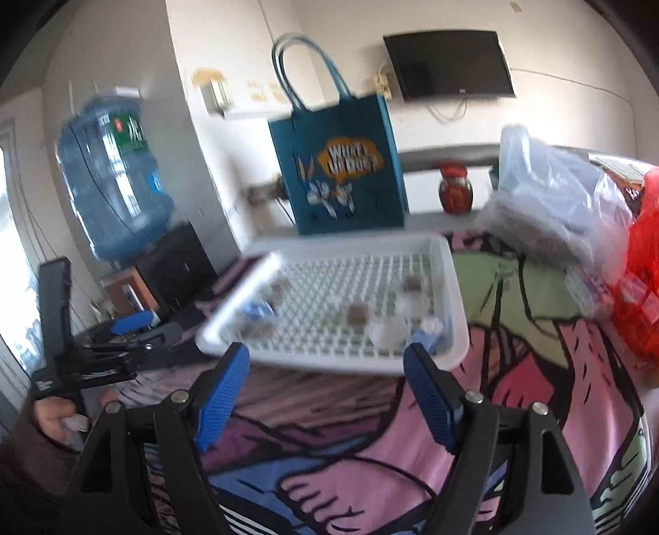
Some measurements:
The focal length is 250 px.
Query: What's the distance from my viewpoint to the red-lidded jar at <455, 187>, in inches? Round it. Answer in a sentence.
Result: It's about 19 in away.
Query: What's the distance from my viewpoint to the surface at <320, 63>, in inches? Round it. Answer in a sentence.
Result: It's about 47 in away.
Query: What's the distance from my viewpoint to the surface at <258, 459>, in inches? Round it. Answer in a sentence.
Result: It's about 7 in away.
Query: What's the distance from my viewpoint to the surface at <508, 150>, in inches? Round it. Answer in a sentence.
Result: It's about 11 in away.
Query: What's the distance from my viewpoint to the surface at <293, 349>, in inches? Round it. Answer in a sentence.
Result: It's about 11 in away.
